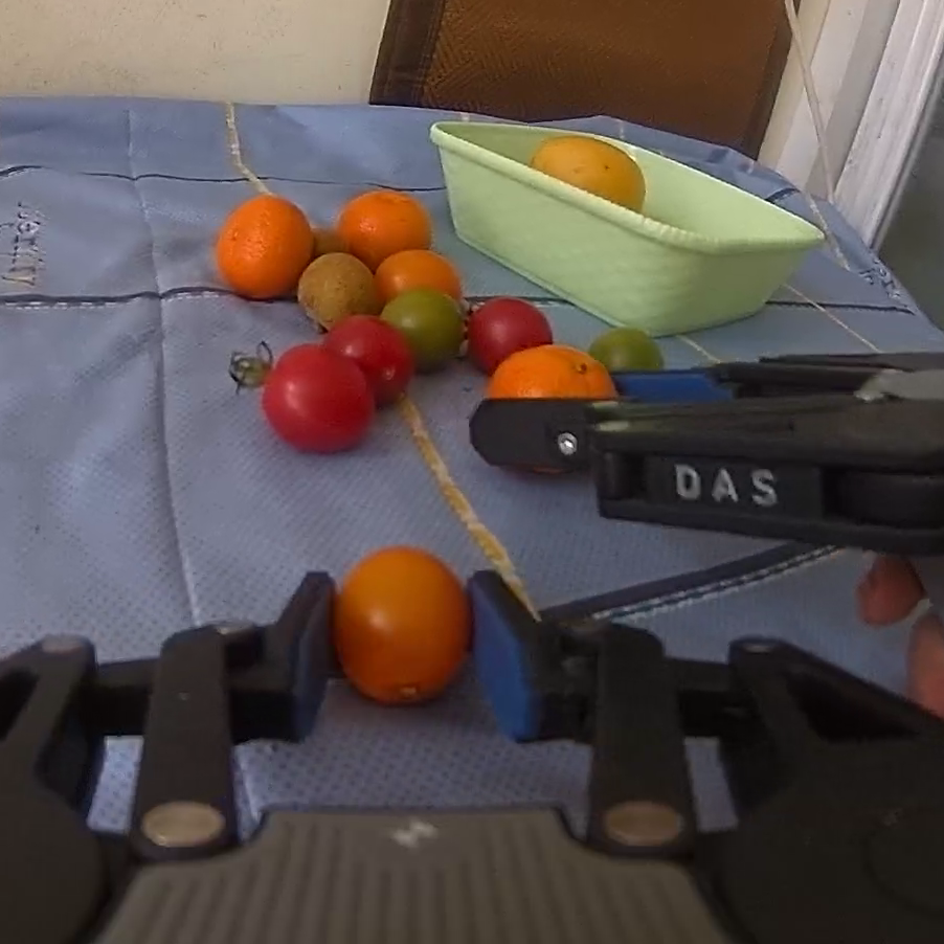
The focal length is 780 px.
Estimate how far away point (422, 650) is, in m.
0.139
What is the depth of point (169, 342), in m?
0.251
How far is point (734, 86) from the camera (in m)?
0.608
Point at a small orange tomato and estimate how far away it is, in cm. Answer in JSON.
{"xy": [400, 625], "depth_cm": 13.9}
